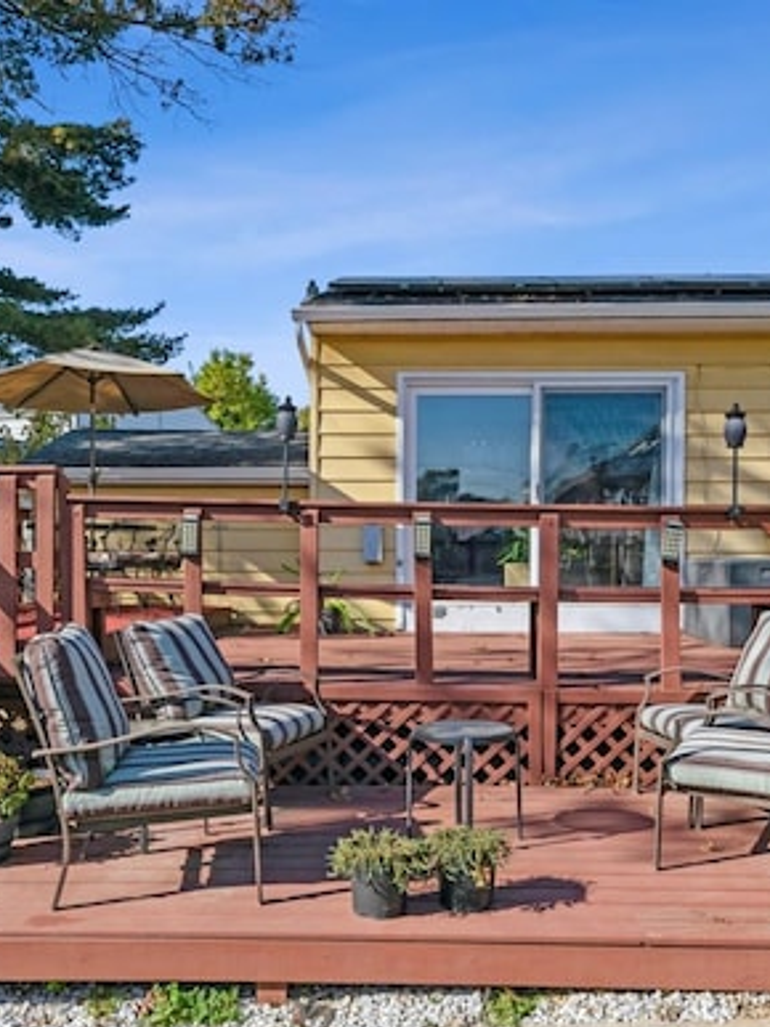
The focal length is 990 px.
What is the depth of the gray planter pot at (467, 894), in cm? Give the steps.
Endpoints: (440, 894), (494, 894)
Actual size: about 18.6 cm
Size in the image = 494 - 440 = 54 px
Depth = focal length * actual size / size in the image = 990 * 18.6 / 54 = 341.0 cm
